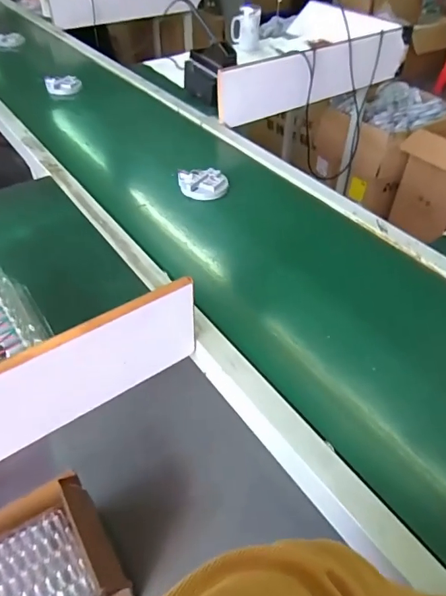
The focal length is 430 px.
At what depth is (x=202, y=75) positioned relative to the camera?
1255 mm

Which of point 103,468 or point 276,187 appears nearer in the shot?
point 103,468

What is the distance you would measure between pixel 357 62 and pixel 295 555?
1.437m

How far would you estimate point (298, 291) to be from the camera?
1.424m

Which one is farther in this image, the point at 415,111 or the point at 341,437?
the point at 415,111

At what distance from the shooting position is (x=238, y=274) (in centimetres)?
152.9

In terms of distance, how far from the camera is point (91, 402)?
59.1 cm

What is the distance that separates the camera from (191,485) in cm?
132.8

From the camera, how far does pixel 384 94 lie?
191.7cm

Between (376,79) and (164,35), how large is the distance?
160.9 cm

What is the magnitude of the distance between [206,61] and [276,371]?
1001mm

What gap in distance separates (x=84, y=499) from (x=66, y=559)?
0.160 metres

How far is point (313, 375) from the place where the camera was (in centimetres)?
142.1

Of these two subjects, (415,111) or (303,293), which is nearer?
(303,293)

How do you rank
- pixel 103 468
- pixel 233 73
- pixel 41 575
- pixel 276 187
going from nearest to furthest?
pixel 41 575
pixel 233 73
pixel 103 468
pixel 276 187

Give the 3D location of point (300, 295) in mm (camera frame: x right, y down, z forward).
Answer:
(256, -8, 1426)

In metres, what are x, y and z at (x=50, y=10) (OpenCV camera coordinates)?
(-0.725, -1.208, 1.818)

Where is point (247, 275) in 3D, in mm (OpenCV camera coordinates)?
(84, -80, 1515)

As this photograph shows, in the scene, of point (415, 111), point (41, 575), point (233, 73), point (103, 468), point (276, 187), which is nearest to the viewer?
point (41, 575)

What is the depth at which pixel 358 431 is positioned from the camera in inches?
51.64

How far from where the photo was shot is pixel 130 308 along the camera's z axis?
522 millimetres

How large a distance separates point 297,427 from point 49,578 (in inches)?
26.44

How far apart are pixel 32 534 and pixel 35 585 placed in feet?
0.326
